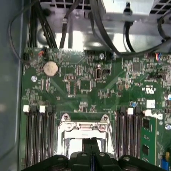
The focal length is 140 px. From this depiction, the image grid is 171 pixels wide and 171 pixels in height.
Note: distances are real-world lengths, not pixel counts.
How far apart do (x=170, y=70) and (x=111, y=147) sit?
14.3 cm

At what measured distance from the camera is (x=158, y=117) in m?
0.21

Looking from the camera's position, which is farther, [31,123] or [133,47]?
[133,47]

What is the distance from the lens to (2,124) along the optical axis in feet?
0.49

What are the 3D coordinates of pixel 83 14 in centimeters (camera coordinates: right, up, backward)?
(-0.2, 10.9, -21.8)

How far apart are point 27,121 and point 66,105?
0.185 feet

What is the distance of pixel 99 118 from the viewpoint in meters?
0.20

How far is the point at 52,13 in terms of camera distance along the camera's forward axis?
0.22 metres

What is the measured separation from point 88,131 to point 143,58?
13.2cm

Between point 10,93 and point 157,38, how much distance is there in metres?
0.23

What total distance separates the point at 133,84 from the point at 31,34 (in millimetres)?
170

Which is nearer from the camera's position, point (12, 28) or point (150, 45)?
point (12, 28)

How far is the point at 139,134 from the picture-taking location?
0.20 meters

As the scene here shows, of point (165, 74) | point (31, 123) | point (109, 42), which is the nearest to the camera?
point (109, 42)

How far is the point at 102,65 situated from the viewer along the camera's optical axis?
0.671 feet

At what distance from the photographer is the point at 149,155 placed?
17.7 centimetres

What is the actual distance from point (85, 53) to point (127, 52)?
6.1 cm

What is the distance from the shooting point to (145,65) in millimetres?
209

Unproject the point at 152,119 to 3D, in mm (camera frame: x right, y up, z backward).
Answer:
(84, -42, -177)

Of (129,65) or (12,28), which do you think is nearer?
(12,28)

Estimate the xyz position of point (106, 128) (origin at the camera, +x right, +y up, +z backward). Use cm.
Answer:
(2.9, -5.9, -19.4)

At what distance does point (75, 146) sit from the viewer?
188 millimetres

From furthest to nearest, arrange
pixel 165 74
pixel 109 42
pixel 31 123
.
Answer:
pixel 165 74
pixel 31 123
pixel 109 42
